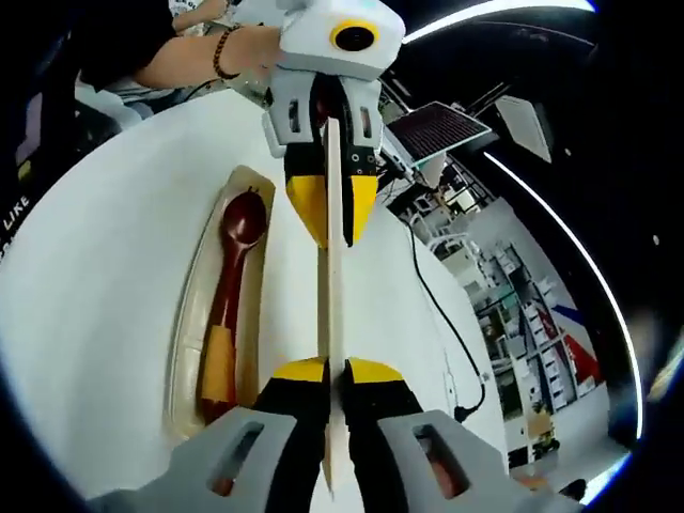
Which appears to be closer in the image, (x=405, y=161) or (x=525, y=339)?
(x=405, y=161)

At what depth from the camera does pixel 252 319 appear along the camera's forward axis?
156 mm

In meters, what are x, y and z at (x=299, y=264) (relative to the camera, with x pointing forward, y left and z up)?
(0.231, 0.042, -0.009)

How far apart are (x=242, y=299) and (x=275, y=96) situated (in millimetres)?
146

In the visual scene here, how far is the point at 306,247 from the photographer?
25.4 cm

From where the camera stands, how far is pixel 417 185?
6.850ft

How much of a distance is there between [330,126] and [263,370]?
170mm

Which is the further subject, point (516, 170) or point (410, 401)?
point (516, 170)

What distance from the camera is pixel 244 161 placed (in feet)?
0.821

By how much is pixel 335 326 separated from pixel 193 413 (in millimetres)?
102

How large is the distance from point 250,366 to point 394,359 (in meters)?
0.191

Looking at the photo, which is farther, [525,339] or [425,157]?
[525,339]

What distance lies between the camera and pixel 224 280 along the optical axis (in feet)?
0.489

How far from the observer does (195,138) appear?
0.201 m

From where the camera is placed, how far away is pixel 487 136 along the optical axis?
126.3 cm

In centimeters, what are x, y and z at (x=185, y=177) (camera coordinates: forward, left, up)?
(16.9, 14.8, 7.5)

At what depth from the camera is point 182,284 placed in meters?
0.127

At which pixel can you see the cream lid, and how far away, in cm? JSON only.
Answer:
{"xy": [332, 278], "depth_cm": 10.8}
